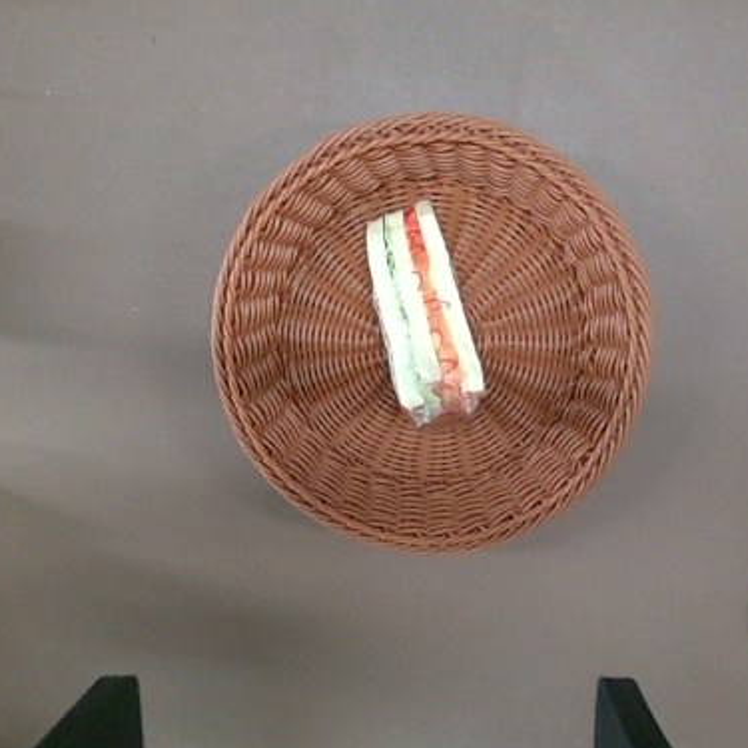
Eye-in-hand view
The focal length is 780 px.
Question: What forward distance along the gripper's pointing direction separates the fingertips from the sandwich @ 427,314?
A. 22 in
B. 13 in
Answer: B.

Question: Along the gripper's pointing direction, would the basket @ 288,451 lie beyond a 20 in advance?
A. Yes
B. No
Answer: B.

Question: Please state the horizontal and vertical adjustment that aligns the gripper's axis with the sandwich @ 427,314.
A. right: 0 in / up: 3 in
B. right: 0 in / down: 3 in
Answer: A.

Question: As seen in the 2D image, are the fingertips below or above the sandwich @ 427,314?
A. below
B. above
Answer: A.

